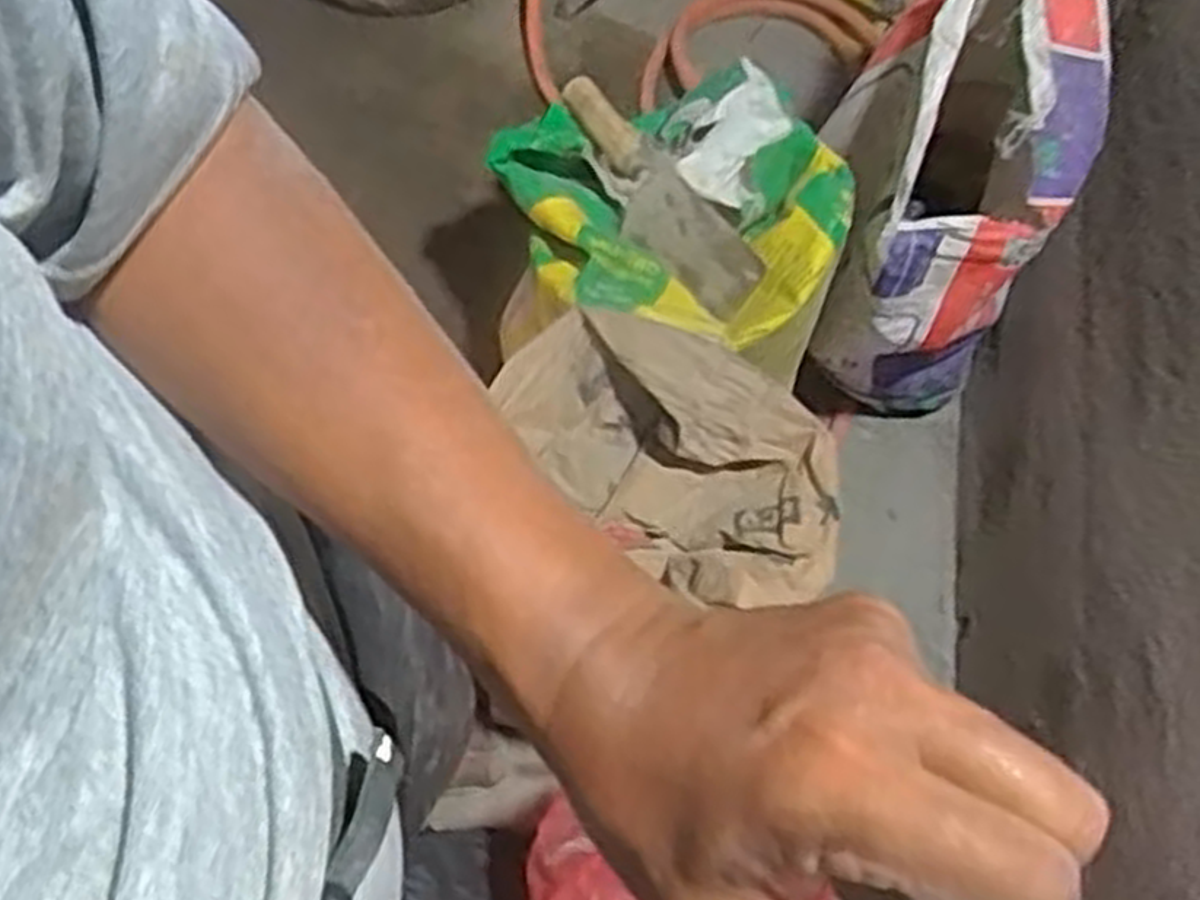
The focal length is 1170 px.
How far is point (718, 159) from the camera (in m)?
1.013
